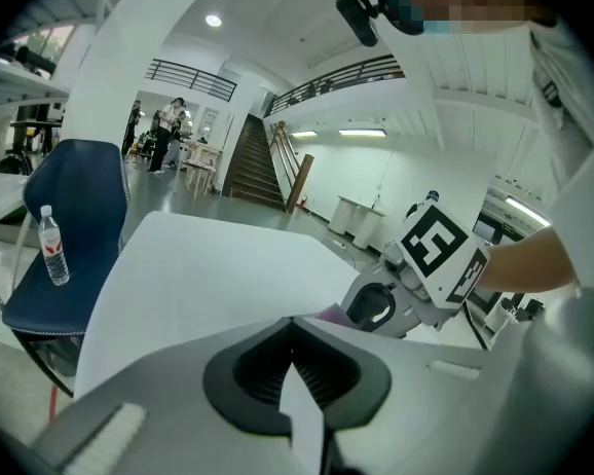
Q1. Measured from the camera, is the point at column 308, row 272 farther than the point at column 229, row 265? Write 1 for yes and 0 for no.
A1. 1

Q2. depth of the point at column 384, row 189
Answer in metres. Roughly is fine.
A2. Looks like 2.80 meters.

Q3. Could you tell me how far apart the point at column 154, row 301 and the point at column 229, row 265 really are, in metres? Roughly is fine.
A3. Just about 0.15 meters.

Q4. Give me the range from the camera to the point at column 377, row 179. Answer in metres. Roughly is fine.
A4. The camera is 2.91 meters from the point at column 377, row 179.

Q5. Which of these is closer to the viewer: the point at column 428, row 213 or the point at column 291, row 122?
A5. That's the point at column 428, row 213.

Q6. So how far away from us is the point at column 154, row 301 in this picture, in metres? Roughly is fine.
A6. 0.14 meters from the camera.

